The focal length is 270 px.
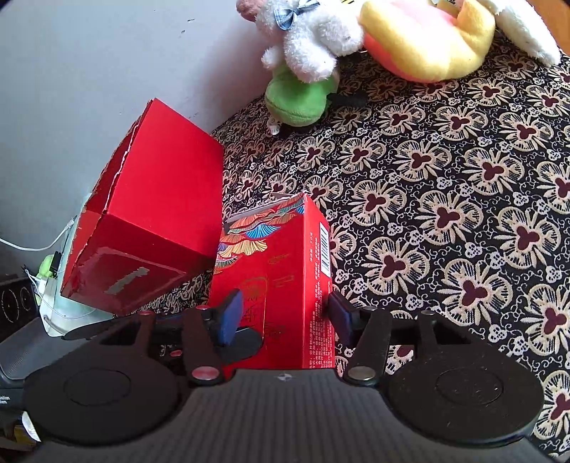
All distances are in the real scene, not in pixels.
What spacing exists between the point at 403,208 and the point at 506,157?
0.088 m

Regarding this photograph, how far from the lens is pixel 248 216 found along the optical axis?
0.178 meters

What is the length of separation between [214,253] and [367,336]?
0.222m

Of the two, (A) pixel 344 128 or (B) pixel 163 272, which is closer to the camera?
(A) pixel 344 128

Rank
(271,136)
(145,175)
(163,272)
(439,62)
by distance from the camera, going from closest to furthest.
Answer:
(439,62) < (145,175) < (163,272) < (271,136)

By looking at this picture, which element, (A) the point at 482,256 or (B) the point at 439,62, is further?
(B) the point at 439,62

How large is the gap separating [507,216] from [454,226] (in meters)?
0.038

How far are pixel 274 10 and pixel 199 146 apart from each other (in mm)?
202

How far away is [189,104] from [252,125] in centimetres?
15.0

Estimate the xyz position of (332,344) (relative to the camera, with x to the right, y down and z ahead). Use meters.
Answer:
(0.024, 0.061, 0.132)

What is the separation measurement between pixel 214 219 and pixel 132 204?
104 millimetres

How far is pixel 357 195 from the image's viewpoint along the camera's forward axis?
0.199m

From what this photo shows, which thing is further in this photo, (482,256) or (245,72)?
(245,72)

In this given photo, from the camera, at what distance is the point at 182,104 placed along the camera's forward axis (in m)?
0.402

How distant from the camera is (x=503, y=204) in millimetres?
124

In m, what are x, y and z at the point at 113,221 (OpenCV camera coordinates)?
(-0.149, -0.010, 0.192)

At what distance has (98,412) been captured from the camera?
0.035 metres

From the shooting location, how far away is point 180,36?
0.960ft

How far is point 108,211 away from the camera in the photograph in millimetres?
183

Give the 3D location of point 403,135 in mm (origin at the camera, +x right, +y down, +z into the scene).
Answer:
(95, -80, 192)

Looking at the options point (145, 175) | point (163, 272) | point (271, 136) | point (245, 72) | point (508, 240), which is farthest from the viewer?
point (245, 72)

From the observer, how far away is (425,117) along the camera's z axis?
0.185 metres

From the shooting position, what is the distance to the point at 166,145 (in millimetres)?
271
